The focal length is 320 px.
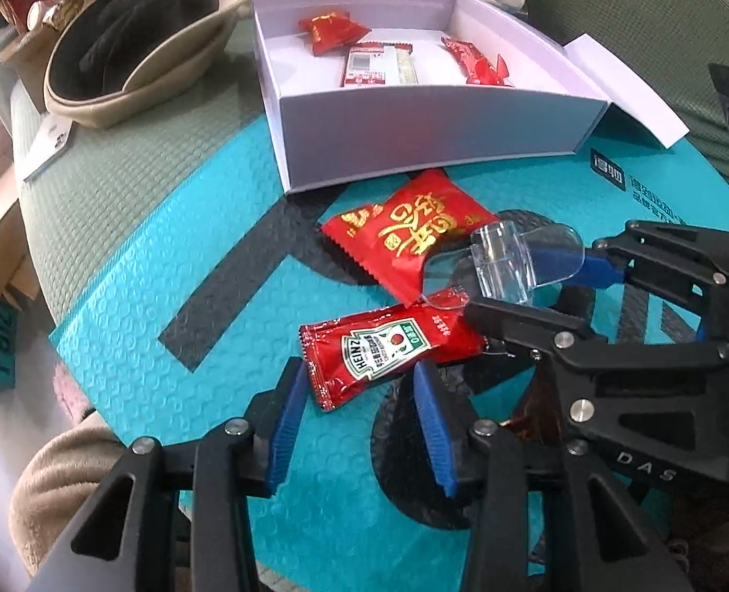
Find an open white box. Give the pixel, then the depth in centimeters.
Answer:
(425, 121), 13.5 centimeters

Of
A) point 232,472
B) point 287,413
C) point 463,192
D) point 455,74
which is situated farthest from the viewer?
point 455,74

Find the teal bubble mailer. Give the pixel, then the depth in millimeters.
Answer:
[163,299], 133 millimeters

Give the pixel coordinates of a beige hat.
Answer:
(127, 48)

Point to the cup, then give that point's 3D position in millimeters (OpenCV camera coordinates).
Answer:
(508, 262), at (62, -14, 129)

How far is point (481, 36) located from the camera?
0.748ft

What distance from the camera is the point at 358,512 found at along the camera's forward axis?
4.20 inches

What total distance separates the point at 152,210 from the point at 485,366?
0.198 meters

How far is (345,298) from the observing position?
0.463ft

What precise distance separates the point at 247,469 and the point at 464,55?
12.99 inches

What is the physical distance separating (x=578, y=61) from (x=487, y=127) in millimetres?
379

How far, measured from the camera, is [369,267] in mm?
138

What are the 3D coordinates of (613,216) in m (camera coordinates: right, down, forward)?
(0.181, -0.055, 0.176)

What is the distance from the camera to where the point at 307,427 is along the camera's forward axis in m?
0.119

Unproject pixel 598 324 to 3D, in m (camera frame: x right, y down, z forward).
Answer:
(0.129, 0.018, 0.143)

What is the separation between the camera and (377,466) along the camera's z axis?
0.115 metres

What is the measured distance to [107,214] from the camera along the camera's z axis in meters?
0.155

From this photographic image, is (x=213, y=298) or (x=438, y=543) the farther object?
(x=213, y=298)

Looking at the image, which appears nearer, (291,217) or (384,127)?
(384,127)

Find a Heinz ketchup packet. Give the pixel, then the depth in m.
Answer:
(383, 351), 0.127 m

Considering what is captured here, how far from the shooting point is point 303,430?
0.118m

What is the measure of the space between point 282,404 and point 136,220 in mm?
150
